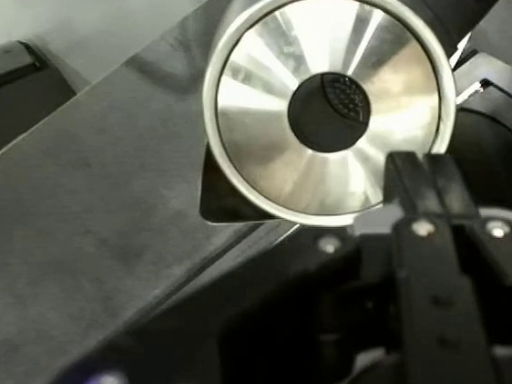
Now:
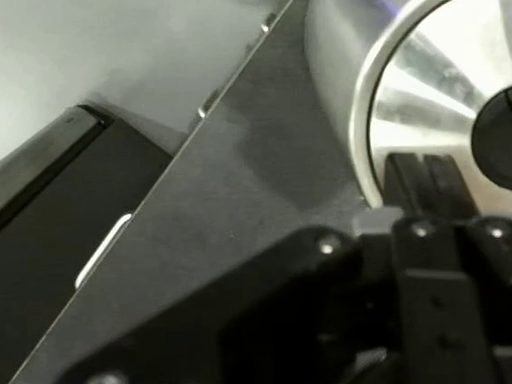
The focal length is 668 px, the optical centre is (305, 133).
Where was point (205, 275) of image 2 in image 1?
[81, 199]
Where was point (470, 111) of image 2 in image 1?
[293, 83]
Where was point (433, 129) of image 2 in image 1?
[265, 91]
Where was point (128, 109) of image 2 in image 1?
[65, 60]
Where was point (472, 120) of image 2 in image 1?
[292, 90]
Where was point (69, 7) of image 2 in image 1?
out of view
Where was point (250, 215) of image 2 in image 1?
[135, 157]
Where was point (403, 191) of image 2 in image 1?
on the gripper
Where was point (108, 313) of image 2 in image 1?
out of view
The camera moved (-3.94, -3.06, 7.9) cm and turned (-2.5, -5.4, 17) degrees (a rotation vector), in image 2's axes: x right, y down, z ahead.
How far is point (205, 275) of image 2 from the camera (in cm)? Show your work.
Match in image 1: (81, 199)
Lens distortion: small
With the camera's turn undone = (81, 199) rotated by (2.5, 5.4, -17) degrees = (173, 220)
Parallax in y = 220 − 275 = -55 px
Pixels from centre = 220 − 133 = 87 px
Depth = (focal length × move down − pixels from centre × move ahead) ÷ parallax = (668 × (-3.06) − 87 × 7.9) ÷ (-55) = (-2044.08 − 687.3) ÷ (-55) = -2731.38 ÷ (-55) = 49.7 cm
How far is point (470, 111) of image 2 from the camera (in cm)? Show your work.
Match in image 1: (293, 83)
Lens distortion: small
With the camera's turn undone = (293, 83) rotated by (2.5, 5.4, -17) degrees = (337, 50)
Parallax in x = 337 − 470 = -133 px
Pixels from centre = 337 − 305 = 32 px
Depth = (focal length × move right − pixels from centre × move ahead) ÷ parallax = (668 × (-3.94) − 32 × 7.9) ÷ (-133) = (-2631.92 − 252.8) ÷ (-133) = -2884.72 ÷ (-133) = 21.7 cm
